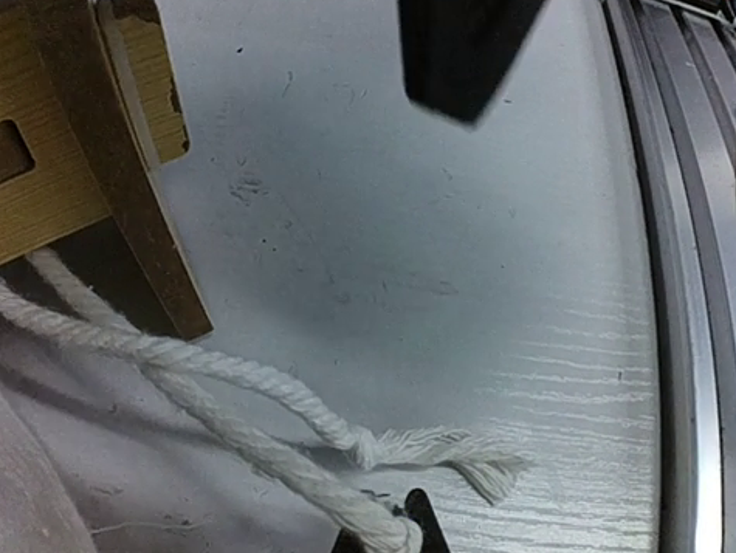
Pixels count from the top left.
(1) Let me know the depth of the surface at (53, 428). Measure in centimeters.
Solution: 12.8 cm
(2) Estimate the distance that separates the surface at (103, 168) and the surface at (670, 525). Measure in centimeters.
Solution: 16.1 cm
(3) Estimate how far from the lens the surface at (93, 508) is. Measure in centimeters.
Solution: 11.8 cm
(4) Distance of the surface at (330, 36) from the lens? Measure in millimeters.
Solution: 225 mm
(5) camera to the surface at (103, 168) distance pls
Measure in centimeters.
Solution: 8.6 cm
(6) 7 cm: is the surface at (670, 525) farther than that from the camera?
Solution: Yes
